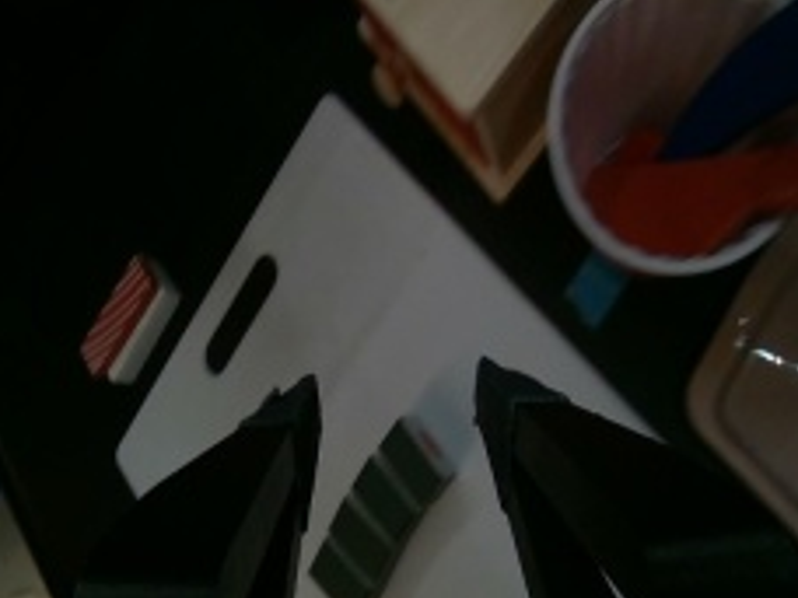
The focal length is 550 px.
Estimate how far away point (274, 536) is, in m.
0.113
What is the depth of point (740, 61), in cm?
22.2
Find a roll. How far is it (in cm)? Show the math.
Location: (386, 522)
Endpoints: (345, 496), (411, 536)
Size in pixels = sqrt((411 - 345)^2 + (536 - 496)^2) = 77 px
Real size: about 4.1 cm
Depth = focal length * real size / size in pixels = 550 * 4.1 / 77 = 29.3 cm
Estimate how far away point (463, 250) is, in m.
0.337
